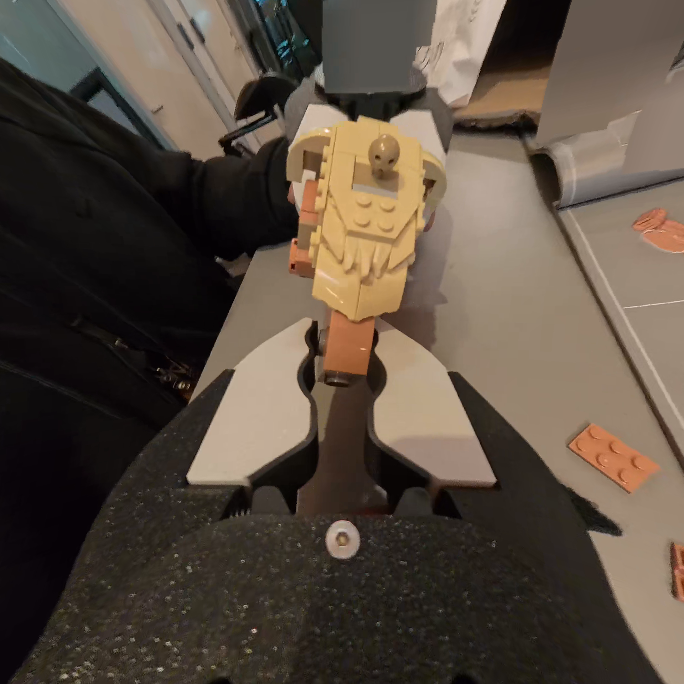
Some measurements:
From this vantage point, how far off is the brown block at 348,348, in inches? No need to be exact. around 4 inches
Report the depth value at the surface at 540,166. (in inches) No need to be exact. around 10 inches
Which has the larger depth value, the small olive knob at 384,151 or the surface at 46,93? the surface at 46,93
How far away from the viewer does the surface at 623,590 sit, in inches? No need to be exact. around 4 inches
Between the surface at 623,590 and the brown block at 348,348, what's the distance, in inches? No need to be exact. around 5 inches
